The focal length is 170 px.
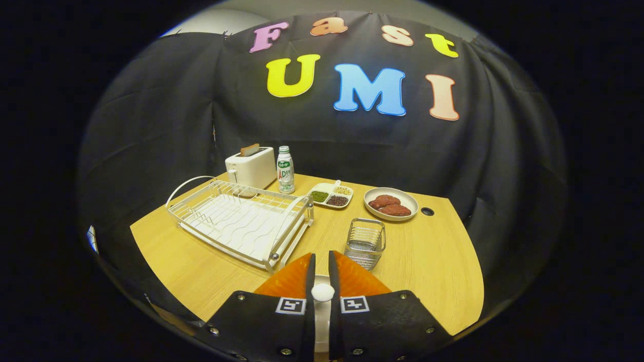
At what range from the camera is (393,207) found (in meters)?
0.493

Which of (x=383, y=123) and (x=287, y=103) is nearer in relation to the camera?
(x=383, y=123)

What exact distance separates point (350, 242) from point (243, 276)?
0.253 meters

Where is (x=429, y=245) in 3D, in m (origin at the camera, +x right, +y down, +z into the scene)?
(0.280, 0.191, 0.342)

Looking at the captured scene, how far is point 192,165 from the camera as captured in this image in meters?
0.783

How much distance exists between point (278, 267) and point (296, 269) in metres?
0.240

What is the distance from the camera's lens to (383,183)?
781 millimetres

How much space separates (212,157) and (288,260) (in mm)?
958

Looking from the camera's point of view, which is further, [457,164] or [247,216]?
[457,164]

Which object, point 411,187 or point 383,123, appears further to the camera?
point 411,187

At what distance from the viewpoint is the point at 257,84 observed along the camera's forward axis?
28.43 inches

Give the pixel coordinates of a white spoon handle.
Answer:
(323,292)

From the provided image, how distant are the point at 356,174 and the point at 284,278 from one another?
744mm

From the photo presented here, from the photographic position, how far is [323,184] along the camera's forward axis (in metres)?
0.675

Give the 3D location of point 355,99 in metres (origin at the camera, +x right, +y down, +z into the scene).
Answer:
(0.147, -0.425, 0.664)

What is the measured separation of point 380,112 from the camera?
662 millimetres

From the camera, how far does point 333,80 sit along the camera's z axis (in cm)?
64.9

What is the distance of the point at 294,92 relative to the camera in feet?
2.323
